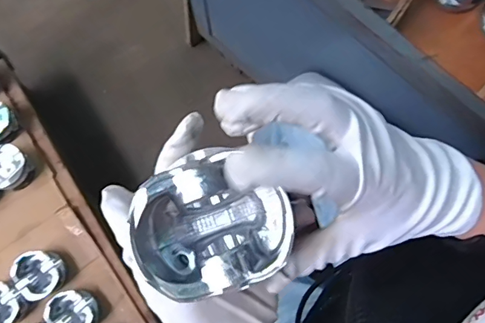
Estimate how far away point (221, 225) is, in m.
0.236
